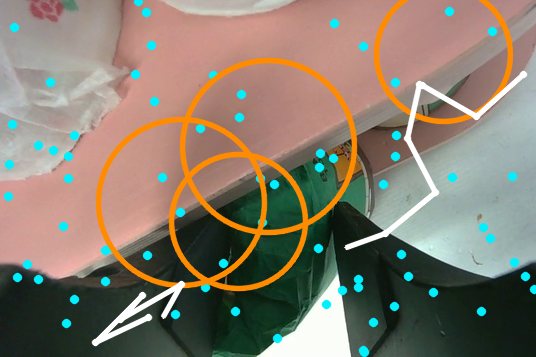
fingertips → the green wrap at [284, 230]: 3.0 centimetres
